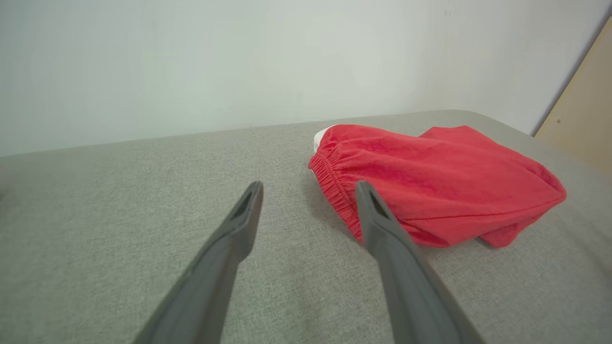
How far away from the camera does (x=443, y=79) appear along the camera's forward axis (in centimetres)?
65.7

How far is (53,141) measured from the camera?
0.382 m

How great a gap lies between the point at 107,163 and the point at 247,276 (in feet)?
0.703

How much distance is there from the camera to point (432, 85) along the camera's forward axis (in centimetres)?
65.4

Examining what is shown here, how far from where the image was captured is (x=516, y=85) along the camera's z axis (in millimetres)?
801

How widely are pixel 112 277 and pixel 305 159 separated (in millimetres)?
199

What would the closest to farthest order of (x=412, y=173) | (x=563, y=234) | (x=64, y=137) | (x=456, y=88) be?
1. (x=412, y=173)
2. (x=563, y=234)
3. (x=64, y=137)
4. (x=456, y=88)

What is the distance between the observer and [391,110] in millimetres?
646

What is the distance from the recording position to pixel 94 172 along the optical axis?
23.3cm

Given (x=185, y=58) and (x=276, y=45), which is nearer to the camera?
(x=185, y=58)

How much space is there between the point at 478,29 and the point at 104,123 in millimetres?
899

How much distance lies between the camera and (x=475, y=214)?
17.5 centimetres

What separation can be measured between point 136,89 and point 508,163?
52.6 cm

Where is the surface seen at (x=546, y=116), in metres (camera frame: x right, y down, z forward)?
(1.120, -0.231, 1.029)

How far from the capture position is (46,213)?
0.182 meters

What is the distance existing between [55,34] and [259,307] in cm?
47.2

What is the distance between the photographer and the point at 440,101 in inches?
27.47

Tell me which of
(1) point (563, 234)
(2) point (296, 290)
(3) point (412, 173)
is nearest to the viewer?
(2) point (296, 290)

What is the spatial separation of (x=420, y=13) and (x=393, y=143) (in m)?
0.494

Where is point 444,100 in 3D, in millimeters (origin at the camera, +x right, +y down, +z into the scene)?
(427, -199, 703)

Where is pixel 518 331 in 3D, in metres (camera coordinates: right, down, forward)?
(0.145, 0.112, 0.149)

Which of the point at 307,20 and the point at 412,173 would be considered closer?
the point at 412,173

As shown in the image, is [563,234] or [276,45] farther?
[276,45]
